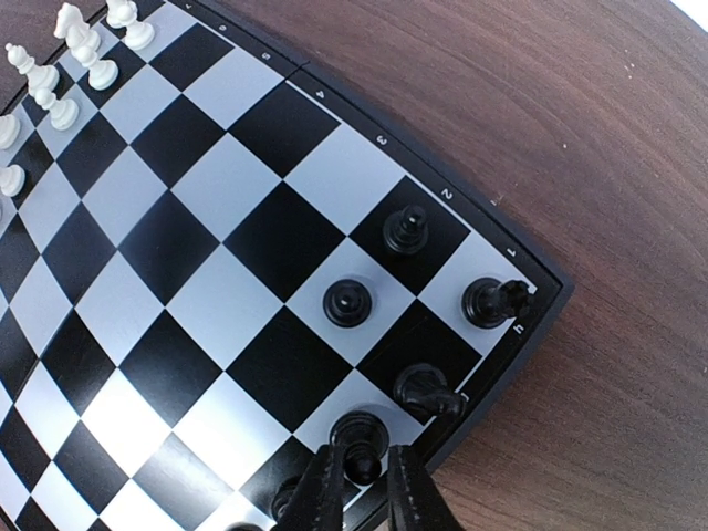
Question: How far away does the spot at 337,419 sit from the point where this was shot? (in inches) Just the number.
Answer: 4.6

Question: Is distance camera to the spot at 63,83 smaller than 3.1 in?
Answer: No.

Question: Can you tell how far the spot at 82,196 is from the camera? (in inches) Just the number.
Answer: 5.0

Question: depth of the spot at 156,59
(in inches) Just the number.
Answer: 5.5

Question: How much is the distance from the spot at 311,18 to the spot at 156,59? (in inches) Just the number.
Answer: 3.2

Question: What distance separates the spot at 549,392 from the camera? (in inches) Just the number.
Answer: 5.4

